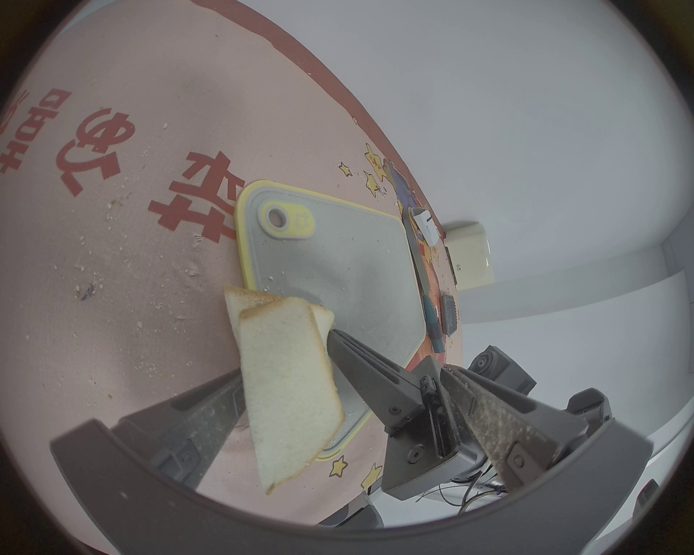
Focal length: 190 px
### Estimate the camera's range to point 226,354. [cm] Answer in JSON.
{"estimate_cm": 8.1}

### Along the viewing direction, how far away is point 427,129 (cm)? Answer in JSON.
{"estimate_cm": 33.5}

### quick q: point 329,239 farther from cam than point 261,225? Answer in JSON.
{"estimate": true}

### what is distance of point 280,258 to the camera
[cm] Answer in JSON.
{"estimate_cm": 11.4}

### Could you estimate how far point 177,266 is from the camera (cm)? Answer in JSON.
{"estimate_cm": 6.9}

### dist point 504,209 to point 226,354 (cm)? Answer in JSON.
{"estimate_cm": 81.9}

